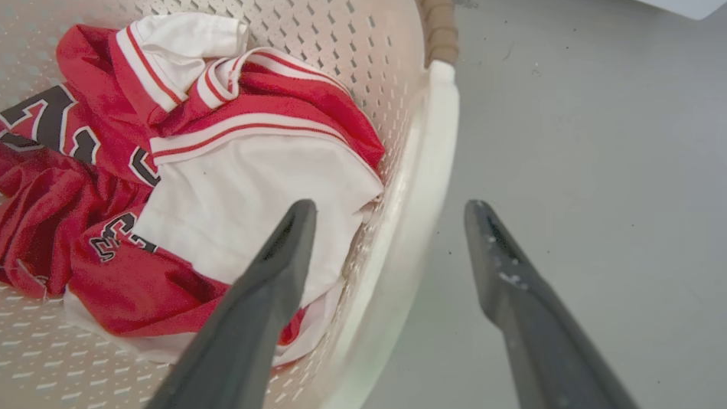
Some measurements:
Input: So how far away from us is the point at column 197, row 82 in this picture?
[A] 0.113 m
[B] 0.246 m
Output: [B] 0.246 m
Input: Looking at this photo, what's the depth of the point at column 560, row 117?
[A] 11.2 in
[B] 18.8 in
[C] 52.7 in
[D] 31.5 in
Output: [A] 11.2 in
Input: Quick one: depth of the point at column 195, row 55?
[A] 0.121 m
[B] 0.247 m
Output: [B] 0.247 m
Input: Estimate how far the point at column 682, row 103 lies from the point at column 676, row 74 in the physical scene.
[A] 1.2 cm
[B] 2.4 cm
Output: [B] 2.4 cm
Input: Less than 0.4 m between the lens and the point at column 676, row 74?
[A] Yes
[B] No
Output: [A] Yes
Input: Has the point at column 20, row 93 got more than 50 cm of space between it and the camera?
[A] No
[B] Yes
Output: [A] No
